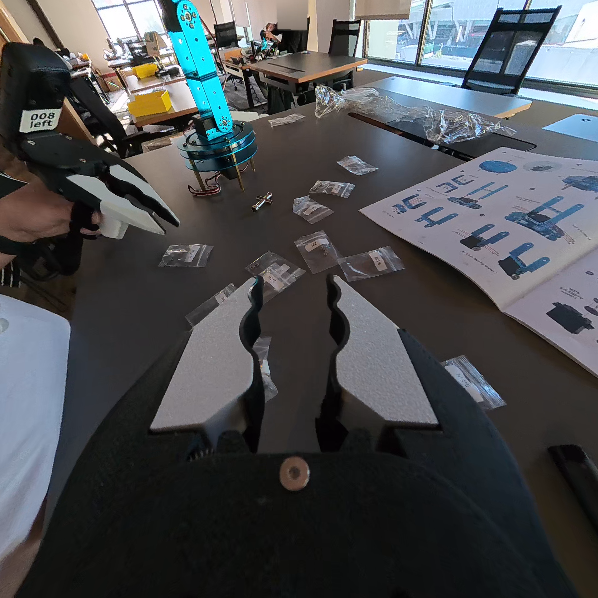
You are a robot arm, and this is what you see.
The distance between the lens and pixel x=310, y=78 is 2.22 metres.
Looking through the camera, pixel x=381, y=385 is about 0.07 metres away.
Measured in 3D, the distance from pixel x=18, y=520 to pixel x=52, y=562 is 0.21 metres.
Measured from the camera, the farther of pixel x=52, y=562 and pixel x=253, y=73 is pixel x=253, y=73.
The camera is separated from pixel x=163, y=121 by 2.05 metres.
In camera coordinates, pixel x=18, y=520 has a depth of 0.16 metres.
Pixel x=53, y=10 lies at roughly 4.75 metres from the camera.
